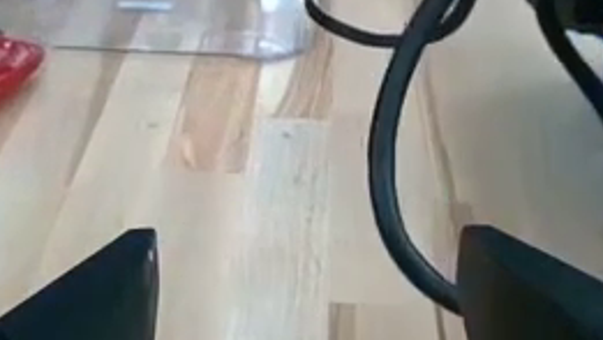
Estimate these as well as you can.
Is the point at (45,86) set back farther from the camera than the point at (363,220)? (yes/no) Yes
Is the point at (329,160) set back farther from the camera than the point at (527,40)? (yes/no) No
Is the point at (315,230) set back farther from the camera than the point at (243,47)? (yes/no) No
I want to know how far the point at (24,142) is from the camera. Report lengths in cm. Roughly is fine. 40 cm
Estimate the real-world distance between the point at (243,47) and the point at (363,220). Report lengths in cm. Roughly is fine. 16 cm
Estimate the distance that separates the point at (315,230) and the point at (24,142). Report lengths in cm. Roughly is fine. 17 cm
